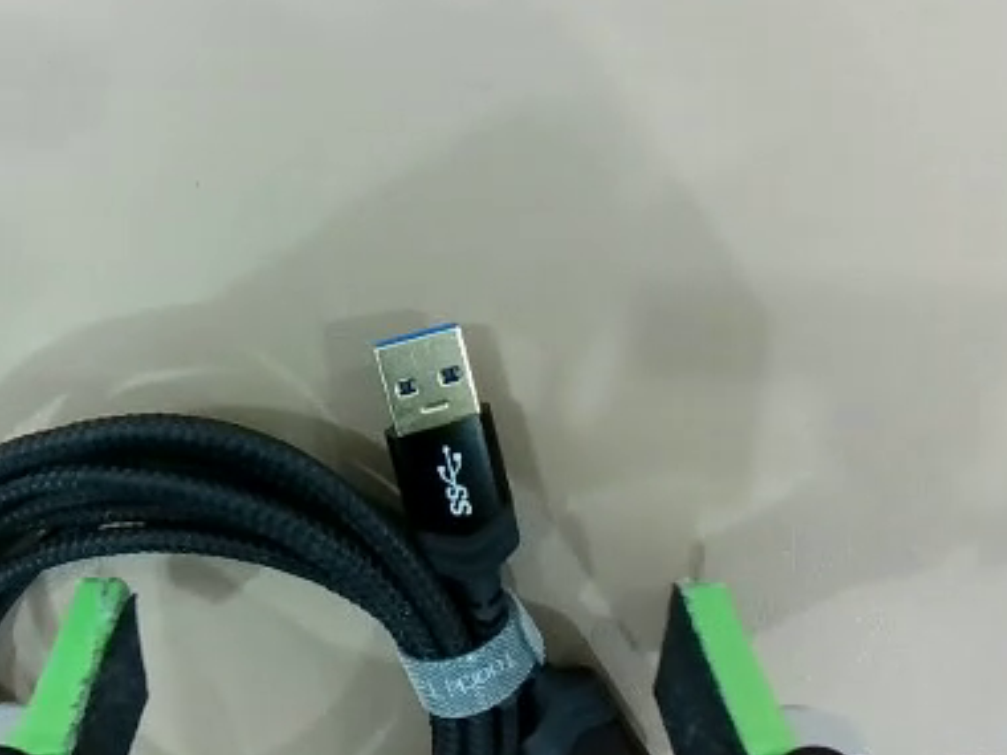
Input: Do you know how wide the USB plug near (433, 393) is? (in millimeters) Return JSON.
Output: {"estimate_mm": 14}
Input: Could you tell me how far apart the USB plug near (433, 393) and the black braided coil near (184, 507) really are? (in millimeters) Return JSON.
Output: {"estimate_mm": 39}
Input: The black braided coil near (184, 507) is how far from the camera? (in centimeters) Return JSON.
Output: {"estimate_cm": 13.4}
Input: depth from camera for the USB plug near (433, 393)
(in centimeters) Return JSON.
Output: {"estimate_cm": 12.7}
